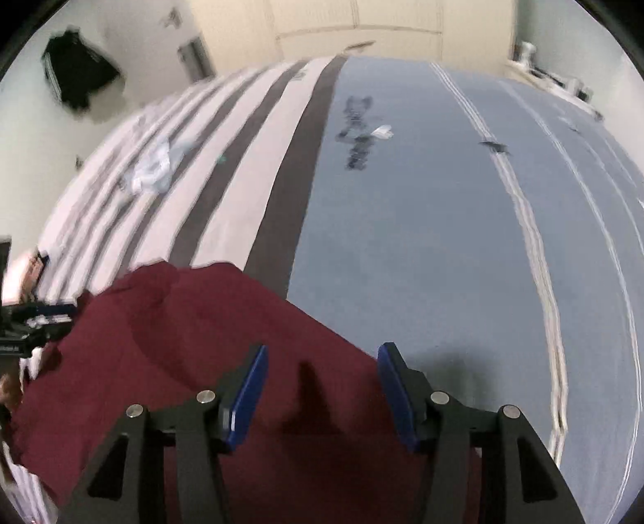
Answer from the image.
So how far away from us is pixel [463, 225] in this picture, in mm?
~174 millimetres.

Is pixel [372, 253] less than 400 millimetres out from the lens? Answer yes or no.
Yes.

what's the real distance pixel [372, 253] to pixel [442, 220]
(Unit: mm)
~63 millimetres.

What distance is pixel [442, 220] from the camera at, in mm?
~179 millimetres.

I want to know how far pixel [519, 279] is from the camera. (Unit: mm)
~144 millimetres.

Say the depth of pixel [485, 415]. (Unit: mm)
~61 millimetres.

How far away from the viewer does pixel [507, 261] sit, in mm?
~153 millimetres.

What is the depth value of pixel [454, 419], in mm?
~58 millimetres.

